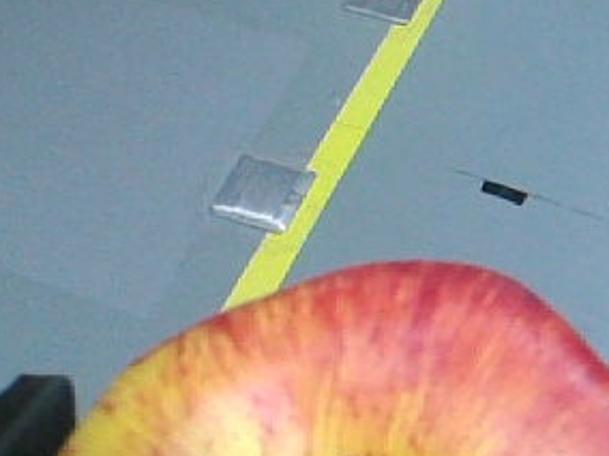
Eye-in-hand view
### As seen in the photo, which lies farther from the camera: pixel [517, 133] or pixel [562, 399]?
pixel [517, 133]

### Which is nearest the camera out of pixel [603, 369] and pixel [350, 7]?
pixel [603, 369]

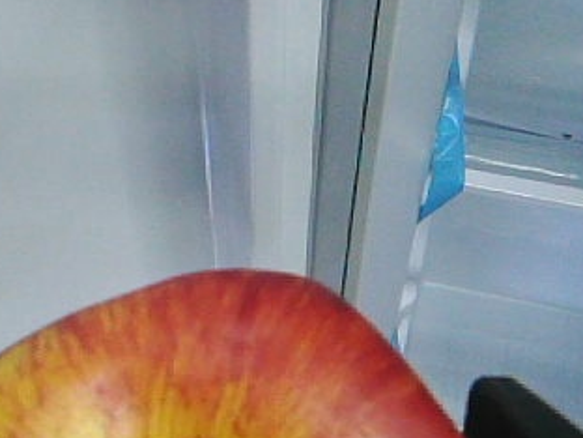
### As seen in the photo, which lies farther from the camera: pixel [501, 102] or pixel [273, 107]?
pixel [501, 102]

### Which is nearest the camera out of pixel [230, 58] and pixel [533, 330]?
pixel [230, 58]

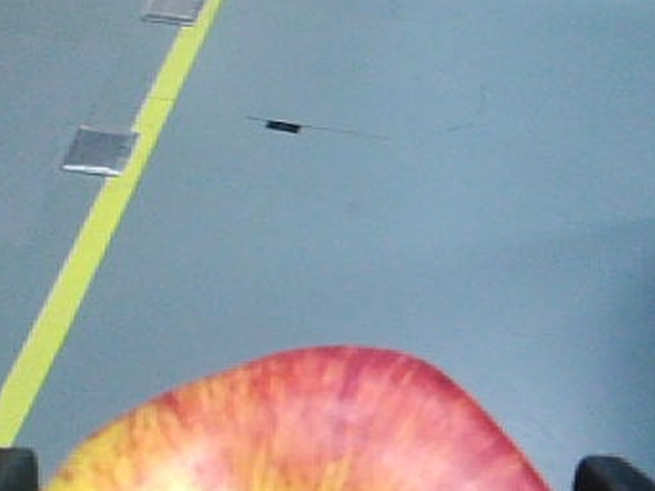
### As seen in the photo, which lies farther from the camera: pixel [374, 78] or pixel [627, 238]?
pixel [374, 78]

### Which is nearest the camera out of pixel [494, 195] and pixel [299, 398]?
pixel [299, 398]

